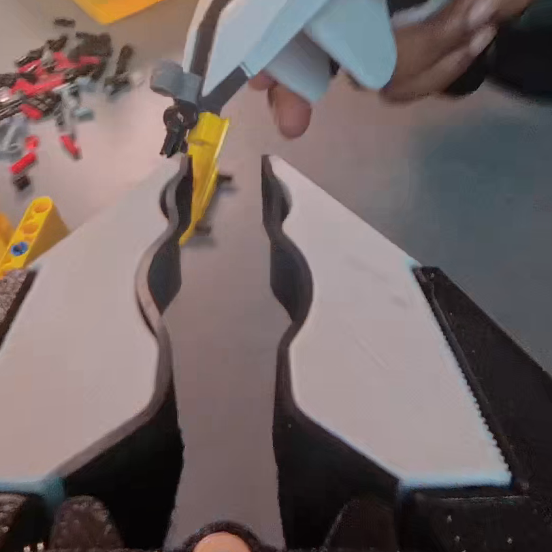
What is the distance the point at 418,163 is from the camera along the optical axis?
0.27 metres

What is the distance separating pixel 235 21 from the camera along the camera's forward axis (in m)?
0.15

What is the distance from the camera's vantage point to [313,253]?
0.10 metres

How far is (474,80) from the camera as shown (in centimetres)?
25.2

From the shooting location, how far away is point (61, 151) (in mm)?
283

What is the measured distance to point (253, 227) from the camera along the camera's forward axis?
251 millimetres
